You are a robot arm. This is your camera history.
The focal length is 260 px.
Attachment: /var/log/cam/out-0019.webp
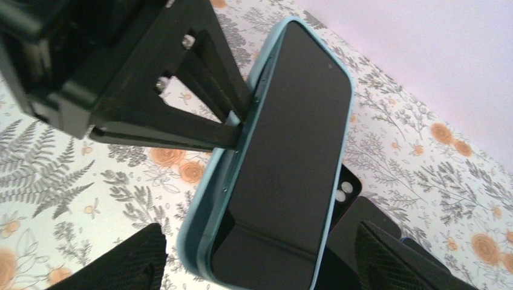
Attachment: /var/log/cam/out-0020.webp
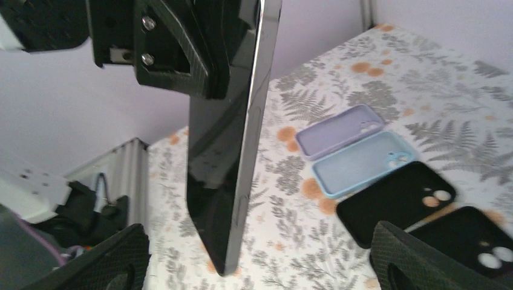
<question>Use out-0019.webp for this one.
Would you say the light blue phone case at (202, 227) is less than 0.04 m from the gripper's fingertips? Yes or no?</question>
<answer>yes</answer>
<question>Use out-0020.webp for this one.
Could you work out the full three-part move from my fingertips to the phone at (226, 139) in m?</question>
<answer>Approximately 0.017 m left, 0.025 m up and 0.034 m forward.</answer>
